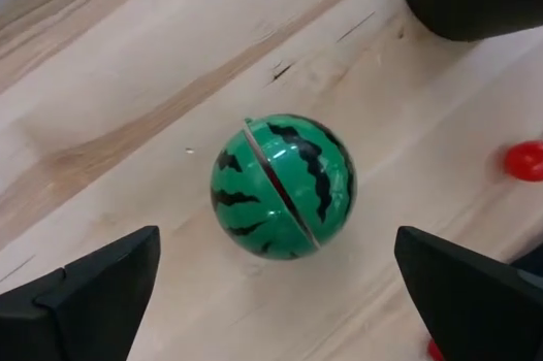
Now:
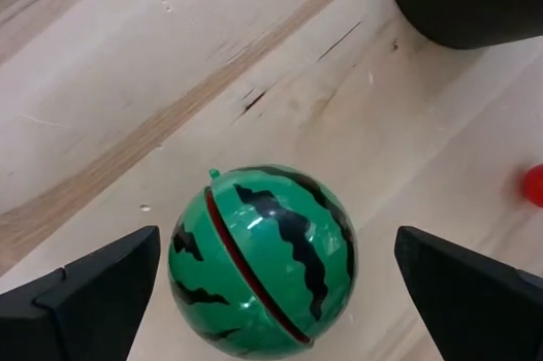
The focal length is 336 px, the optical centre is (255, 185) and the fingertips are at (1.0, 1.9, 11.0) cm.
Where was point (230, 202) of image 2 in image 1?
[263, 136]
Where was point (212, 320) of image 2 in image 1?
[242, 217]
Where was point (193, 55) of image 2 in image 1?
[235, 32]
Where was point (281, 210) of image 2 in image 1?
[301, 141]
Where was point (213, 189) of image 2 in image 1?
[249, 128]
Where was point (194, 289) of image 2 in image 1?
[233, 193]
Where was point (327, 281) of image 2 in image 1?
[331, 193]
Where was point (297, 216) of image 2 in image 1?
[313, 146]
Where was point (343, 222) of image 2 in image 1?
[346, 156]
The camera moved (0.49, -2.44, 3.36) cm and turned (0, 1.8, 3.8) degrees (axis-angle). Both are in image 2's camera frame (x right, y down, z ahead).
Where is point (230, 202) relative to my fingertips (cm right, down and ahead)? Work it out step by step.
In image 1: (263, 136)
Lens distortion: small
Without the rotation = (263, 136) rotated by (0, -1.8, -3.8) degrees = (249, 136)
Shift in y = 136 - 202 = -66 px
Pixels from centre = 136 - 185 = -49 px
Depth = (focal length * move down - pixels from centre * move ahead) / shift = (336 * (-2.44) - (-49) * 3.36) / (-66) = (-819.84 - (-164.64)) / (-66) = -655.2 / (-66) = 9.9 cm
Right of the camera = (x - centre x) * depth / focal length = (230 - 255) * 9.9 / 336 = -0.7 cm
Down from the camera = (y - centre y) * depth / focal length = (202 - 185) * 9.9 / 336 = 0.5 cm
From the fingertips = (right, down, depth) - fingertips = (-0.7, 0.5, 9.9) - (1.0, 1.9, 11.0) = (-1.7, -1.4, -1.1) cm
Between the fingers? maybe
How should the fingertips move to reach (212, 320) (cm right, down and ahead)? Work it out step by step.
In image 1: (242, 217)
Lens distortion: small
Without the rotation = (242, 217) rotated by (0, -1.8, -3.8) degrees = (234, 218)
Shift in y = 218 - 320 = -102 px
Pixels from centre = 218 - 185 = 33 px
Depth = (focal length * move down - pixels from centre * move ahead) / shift = (336 * (-2.44) - 33 * 3.36) / (-102) = (-819.84 - 110.88) / (-102) = -930.72 / (-102) = 9.1 cm
Right of the camera = (x - centre x) * depth / focal length = (212 - 255) * 9.1 / 336 = -1.2 cm
Down from the camera = (y - centre y) * depth / focal length = (320 - 185) * 9.1 / 336 = 3.7 cm
From the fingertips = (right, down, depth) - fingertips = (-1.2, 3.7, 9.1) - (1.0, 1.9, 11.0) = (-2.2, 1.8, -1.9) cm
Between the fingers? maybe
